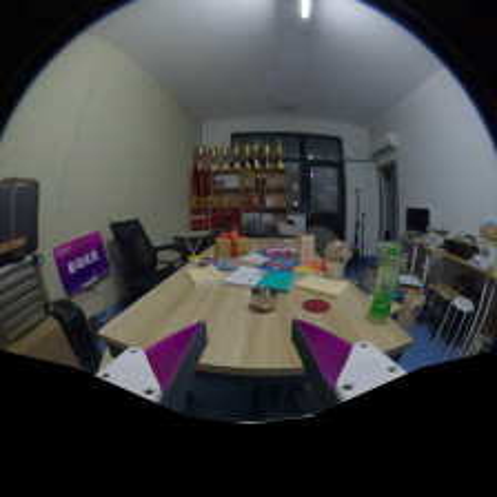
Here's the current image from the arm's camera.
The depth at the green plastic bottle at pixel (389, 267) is 413 millimeters.
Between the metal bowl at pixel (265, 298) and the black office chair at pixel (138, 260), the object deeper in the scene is the black office chair.
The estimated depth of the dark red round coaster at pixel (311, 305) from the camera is 582 millimeters.
